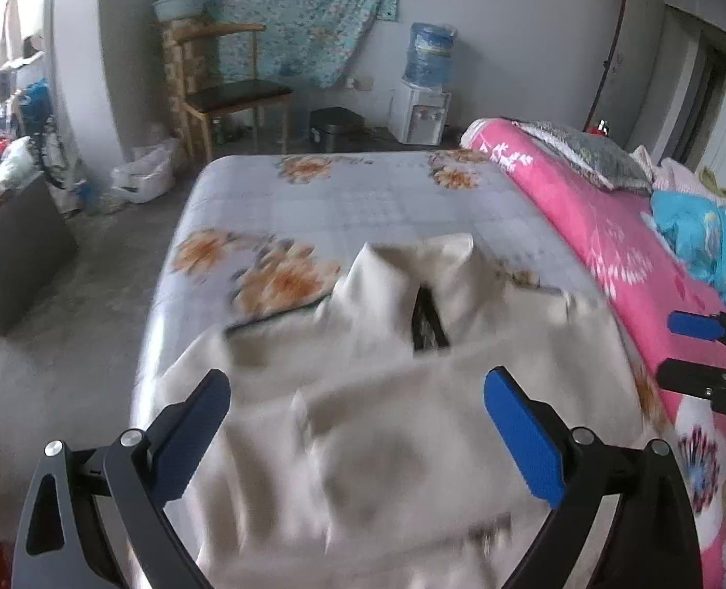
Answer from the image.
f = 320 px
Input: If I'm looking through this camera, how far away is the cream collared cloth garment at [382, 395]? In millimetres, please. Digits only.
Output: 253
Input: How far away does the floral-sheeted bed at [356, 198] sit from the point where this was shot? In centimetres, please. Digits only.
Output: 46.3
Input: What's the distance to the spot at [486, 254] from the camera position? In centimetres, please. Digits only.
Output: 41.3
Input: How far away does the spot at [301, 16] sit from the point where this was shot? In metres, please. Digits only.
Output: 1.220
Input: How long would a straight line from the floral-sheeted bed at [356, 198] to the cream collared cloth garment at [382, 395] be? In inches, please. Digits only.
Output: 12.2
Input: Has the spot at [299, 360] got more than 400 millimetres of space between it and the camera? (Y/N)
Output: N.
